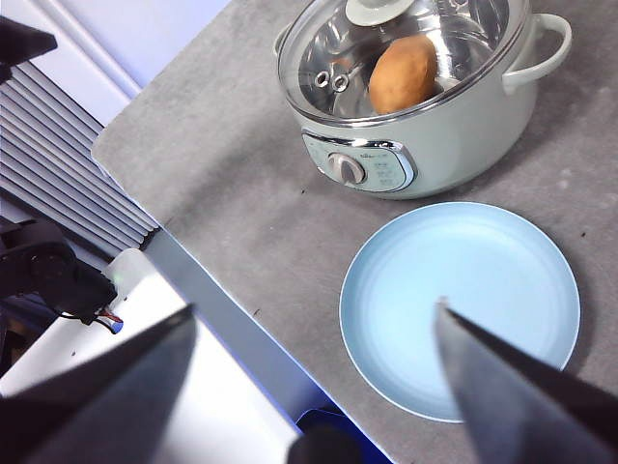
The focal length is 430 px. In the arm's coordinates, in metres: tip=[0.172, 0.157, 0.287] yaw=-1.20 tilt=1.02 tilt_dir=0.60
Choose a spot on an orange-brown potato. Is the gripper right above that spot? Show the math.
Orange-brown potato: at (405, 72)
Where the gripper would land: (434, 453)
Error right in the picture ≈ 0.033 m (as if seen from straight overhead; perspective puts the point's pixel left of the landing spot)
Error up in the picture ≈ 0.320 m
Picture right, in the arm's axes = (cos(yaw), sin(yaw)) = (cos(-1.20), sin(-1.20)) = (0.362, -0.932)
Picture up, in the arm's axes = (-sin(yaw), cos(yaw)) = (0.932, 0.362)
Move = error right × picture right + error up × picture up = 0.033 × (0.362, -0.932) + 0.320 × (0.932, 0.362) = (0.310, 0.085) m
Target = tip + move = (0.172, 0.157) + (0.310, 0.085) = (0.482, 0.242) m
Distance to move = √(0.310² + 0.085²) = 0.321 m
Lined up (within 0.02 m)? 0.321 ≥ 0.02, so no
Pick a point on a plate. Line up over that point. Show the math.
Plate: at (463, 309)
Where the gripper would land: (434, 453)
Error right in the picture ≈ 0.043 m
Error up in the picture ≈ 0.112 m
Picture right, in the arm's axes = (cos(yaw), sin(yaw)) = (cos(-1.20), sin(-1.20)) = (0.362, -0.932)
Picture up, in the arm's axes = (-sin(yaw), cos(yaw)) = (0.932, 0.362)
Move = error right × picture right + error up × picture up = 0.043 × (0.362, -0.932) + 0.112 × (0.932, 0.362) = (0.120, 0.000) m
Target = tip + move = (0.172, 0.157) + (0.120, 0.000) = (0.292, 0.157) m
Distance to move = √(0.120² + 0.000²) = 0.120 m
Already lined up (within 0.02 m)? 0.120 ≥ 0.02, so no
